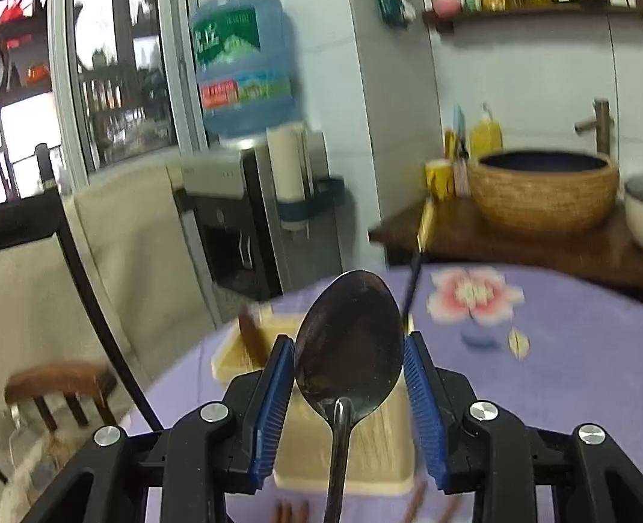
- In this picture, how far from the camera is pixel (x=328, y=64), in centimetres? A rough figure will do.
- approx. 87cm
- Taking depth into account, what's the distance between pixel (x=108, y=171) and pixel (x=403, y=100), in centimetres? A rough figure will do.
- approx. 88cm
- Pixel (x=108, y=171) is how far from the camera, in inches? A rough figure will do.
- approx. 37in
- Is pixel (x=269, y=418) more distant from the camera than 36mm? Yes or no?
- yes
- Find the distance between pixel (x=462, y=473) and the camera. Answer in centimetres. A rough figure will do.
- approx. 6cm
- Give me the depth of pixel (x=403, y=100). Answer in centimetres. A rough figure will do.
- approx. 96cm
